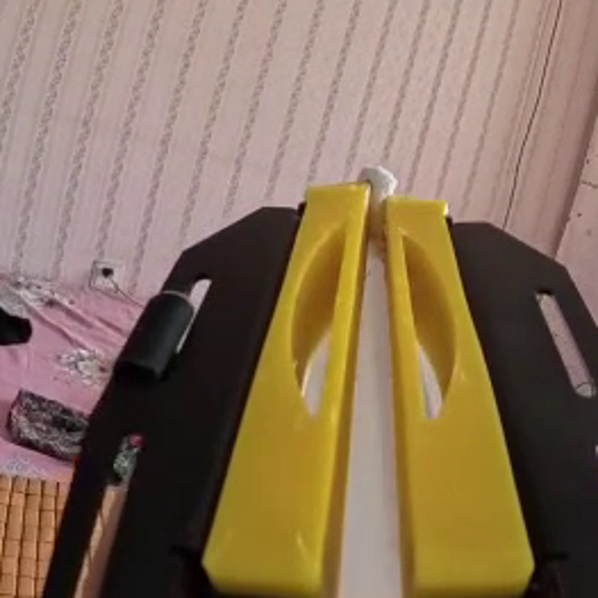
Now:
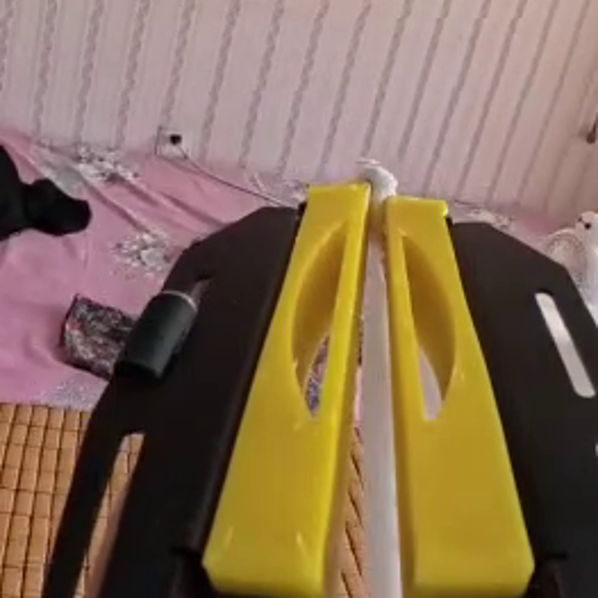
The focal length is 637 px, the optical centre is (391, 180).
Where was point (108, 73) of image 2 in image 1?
[47, 208]
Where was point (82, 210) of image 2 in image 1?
[24, 326]
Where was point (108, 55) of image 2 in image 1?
[48, 191]
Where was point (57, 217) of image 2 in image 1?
[1, 330]
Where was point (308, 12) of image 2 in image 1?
[228, 155]
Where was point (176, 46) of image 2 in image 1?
[110, 185]
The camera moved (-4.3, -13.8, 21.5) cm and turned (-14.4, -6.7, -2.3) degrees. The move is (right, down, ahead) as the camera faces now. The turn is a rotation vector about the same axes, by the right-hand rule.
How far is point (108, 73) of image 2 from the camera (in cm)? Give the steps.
Same point in image 1: (47, 208)
Lens distortion: too large to triangulate
Estimated depth: about 203.2 cm
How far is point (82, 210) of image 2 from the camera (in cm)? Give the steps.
Same point in image 1: (24, 326)
Lens distortion: too large to triangulate
Estimated depth: about 162.5 cm
